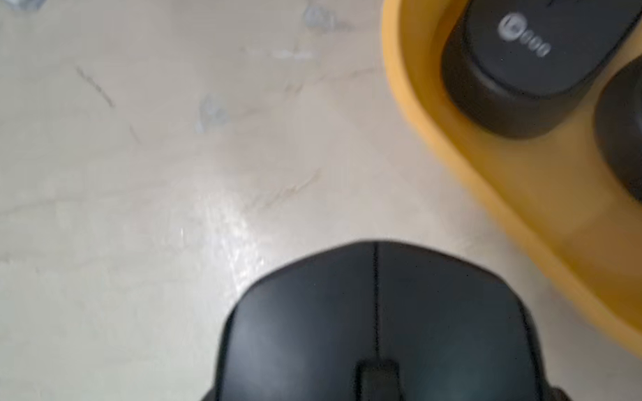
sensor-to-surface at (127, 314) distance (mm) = 249
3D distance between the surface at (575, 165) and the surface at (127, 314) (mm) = 218
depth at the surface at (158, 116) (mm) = 247
